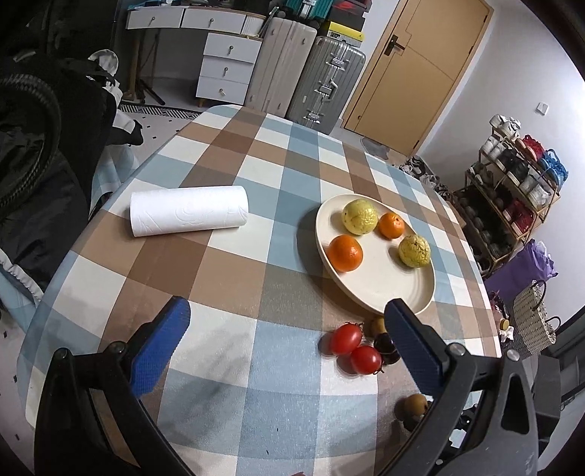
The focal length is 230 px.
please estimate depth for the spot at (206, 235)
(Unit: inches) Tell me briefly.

Relative to the camera, the spot at (206, 235) sits at a depth of 9.5 inches.

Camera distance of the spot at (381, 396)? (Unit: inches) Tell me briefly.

From the viewpoint of this photo, the spot at (381, 396) is 7.4 inches away.

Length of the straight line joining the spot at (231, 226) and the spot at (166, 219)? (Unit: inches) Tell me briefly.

Straight-line distance, the spot at (231, 226) to the spot at (166, 219): 2.9 inches.

